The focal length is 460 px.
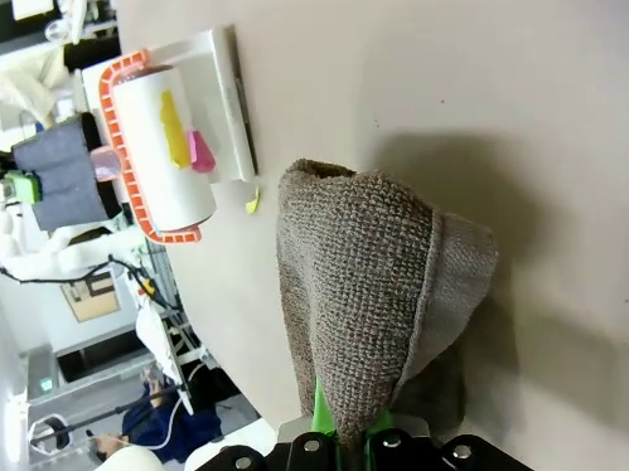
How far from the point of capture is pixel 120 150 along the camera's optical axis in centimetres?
29.3

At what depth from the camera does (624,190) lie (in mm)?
106

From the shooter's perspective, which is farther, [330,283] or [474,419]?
[474,419]

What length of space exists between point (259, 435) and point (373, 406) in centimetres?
67.7

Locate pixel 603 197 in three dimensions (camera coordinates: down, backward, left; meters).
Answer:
(-0.012, -0.113, -0.082)

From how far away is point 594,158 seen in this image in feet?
0.367

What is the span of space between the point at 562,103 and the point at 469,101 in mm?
36

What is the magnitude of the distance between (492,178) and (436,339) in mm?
66

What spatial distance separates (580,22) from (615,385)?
0.112 metres

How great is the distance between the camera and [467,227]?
10.9 centimetres

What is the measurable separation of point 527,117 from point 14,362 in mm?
6076

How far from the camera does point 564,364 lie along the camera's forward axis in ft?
0.456

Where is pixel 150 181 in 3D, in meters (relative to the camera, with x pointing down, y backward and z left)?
(-0.035, -0.287, 0.107)

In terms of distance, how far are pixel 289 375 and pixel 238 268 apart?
110 mm

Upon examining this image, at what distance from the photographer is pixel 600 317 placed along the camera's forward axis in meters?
0.122

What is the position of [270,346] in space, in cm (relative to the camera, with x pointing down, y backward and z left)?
(10.3, -41.9, 4.1)

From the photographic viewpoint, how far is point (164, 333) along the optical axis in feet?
6.551

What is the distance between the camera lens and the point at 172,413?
223.5 cm

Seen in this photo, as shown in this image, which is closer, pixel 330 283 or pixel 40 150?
pixel 330 283

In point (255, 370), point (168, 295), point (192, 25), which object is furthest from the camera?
point (168, 295)

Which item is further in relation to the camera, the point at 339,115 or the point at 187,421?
the point at 187,421

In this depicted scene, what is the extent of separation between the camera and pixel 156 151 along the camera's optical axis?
27.9 cm

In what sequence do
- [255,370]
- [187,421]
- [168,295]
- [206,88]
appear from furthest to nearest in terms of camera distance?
1. [187,421]
2. [168,295]
3. [255,370]
4. [206,88]
